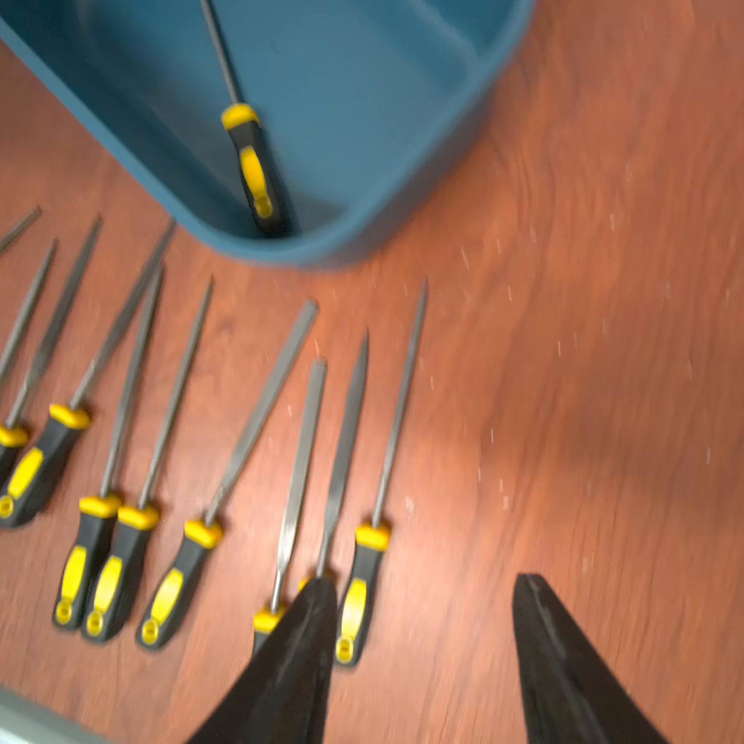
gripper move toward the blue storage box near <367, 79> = 3.6 cm left, 11.6 cm up, 18.8 cm forward.
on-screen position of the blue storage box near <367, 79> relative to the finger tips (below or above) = Above.
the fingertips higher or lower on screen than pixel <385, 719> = Higher.
